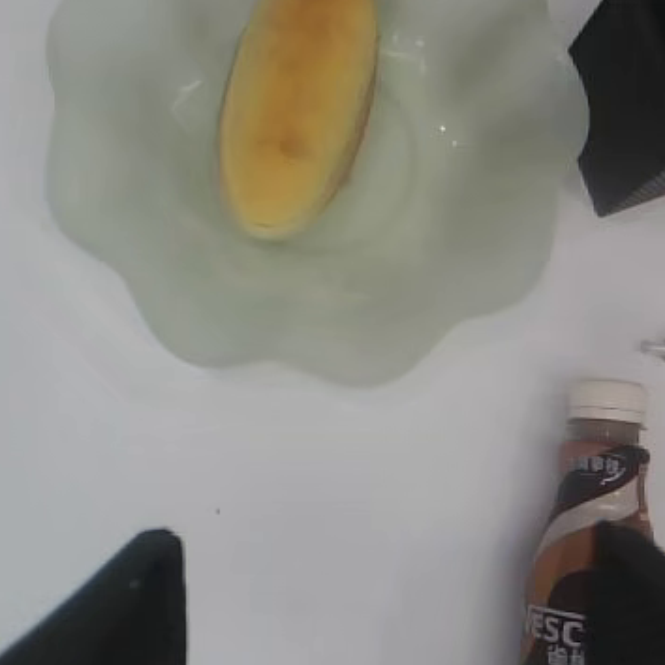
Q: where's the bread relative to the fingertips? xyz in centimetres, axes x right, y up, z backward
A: [-2.9, 13.4, -23.7]
